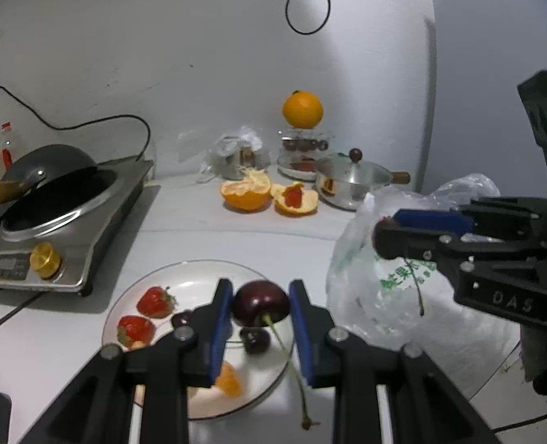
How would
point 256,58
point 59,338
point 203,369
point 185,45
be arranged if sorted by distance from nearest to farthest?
1. point 203,369
2. point 59,338
3. point 185,45
4. point 256,58

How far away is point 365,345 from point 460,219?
0.378 ft

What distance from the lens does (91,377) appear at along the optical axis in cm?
4.8

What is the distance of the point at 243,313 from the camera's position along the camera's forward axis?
0.348 ft

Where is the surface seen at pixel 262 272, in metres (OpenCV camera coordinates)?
(-0.013, 0.066, 0.320)

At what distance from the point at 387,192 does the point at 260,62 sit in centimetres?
48.6

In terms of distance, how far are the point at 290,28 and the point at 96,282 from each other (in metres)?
0.738

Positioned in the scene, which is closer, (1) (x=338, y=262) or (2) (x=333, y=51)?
(1) (x=338, y=262)

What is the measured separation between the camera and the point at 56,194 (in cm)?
30.6

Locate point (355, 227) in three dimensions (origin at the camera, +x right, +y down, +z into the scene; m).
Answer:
(0.101, 0.007, 0.293)

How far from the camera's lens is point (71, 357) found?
171 millimetres

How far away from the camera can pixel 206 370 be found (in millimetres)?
64

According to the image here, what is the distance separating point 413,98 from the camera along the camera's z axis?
735 mm

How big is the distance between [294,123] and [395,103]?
468 millimetres

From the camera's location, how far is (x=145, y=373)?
0.061 metres

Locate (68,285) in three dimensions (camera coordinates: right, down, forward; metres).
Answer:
(-0.215, 0.067, 0.188)

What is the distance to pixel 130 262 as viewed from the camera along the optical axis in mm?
323

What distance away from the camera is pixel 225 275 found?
0.897 feet

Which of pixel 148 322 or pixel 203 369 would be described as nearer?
pixel 203 369

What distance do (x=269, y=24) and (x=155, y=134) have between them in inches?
17.09

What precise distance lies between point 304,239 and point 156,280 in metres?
0.228

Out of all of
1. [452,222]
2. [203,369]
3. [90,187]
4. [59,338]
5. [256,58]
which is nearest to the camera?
[203,369]

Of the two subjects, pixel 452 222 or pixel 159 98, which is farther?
pixel 159 98
